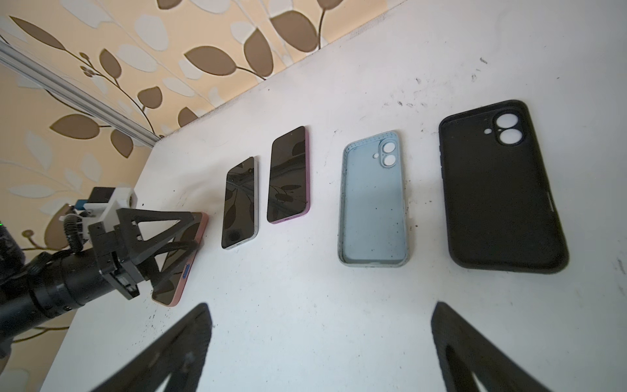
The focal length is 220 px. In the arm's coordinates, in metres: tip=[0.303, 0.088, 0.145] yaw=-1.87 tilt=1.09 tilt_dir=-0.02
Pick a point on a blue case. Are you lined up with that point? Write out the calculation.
Blue case: pixel (373, 232)
Where the gripper would land, going straight down: (392, 325)
Gap right in the picture: about -0.004 m
Gap up in the picture: about 0.082 m
Picture right, in the arm's axes = (cos(yaw), sin(yaw)) = (cos(-1.87), sin(-1.87)) = (-0.295, -0.956)
Picture up, in the arm's axes = (-sin(yaw), cos(yaw)) = (0.956, -0.295)
Move = gap right * picture right + gap up * picture up = -0.004 * (-0.295, -0.956) + 0.082 * (0.956, -0.295) = (0.080, -0.020) m
New position = tip + move = (0.303, 0.088) + (0.080, -0.020) = (0.383, 0.068) m
Distance to move = sqrt(0.080^2 + (-0.020)^2) = 0.082 m
Lined up (within 0.02 m)? 0.082 >= 0.02, so no
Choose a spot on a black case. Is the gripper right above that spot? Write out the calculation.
Black case: pixel (504, 229)
Where the gripper would land, going straight down: (392, 325)
Gap right in the picture: about 0.105 m
Gap up in the picture: about 0.062 m
Picture right, in the arm's axes = (cos(yaw), sin(yaw)) = (cos(-1.87), sin(-1.87)) = (-0.295, -0.956)
Picture up, in the arm's axes = (-sin(yaw), cos(yaw)) = (0.956, -0.295)
Move = gap right * picture right + gap up * picture up = 0.105 * (-0.295, -0.956) + 0.062 * (0.956, -0.295) = (0.028, -0.119) m
New position = tip + move = (0.303, 0.088) + (0.028, -0.119) = (0.331, -0.031) m
Distance to move = sqrt(0.028^2 + (-0.119)^2) = 0.122 m
Lined up (within 0.02 m)? 0.122 >= 0.02, so no
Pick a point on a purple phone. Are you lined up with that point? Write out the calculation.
Purple phone: pixel (288, 192)
Where the gripper would land, going straight down: (392, 325)
Gap right in the picture: about -0.118 m
Gap up in the picture: about 0.159 m
Picture right, in the arm's axes = (cos(yaw), sin(yaw)) = (cos(-1.87), sin(-1.87)) = (-0.295, -0.956)
Picture up, in the arm's axes = (-sin(yaw), cos(yaw)) = (0.956, -0.295)
Move = gap right * picture right + gap up * picture up = -0.118 * (-0.295, -0.956) + 0.159 * (0.956, -0.295) = (0.187, 0.066) m
New position = tip + move = (0.303, 0.088) + (0.187, 0.066) = (0.490, 0.154) m
Distance to move = sqrt(0.187^2 + 0.066^2) = 0.198 m
Lined up (within 0.02 m)? 0.198 >= 0.02, so no
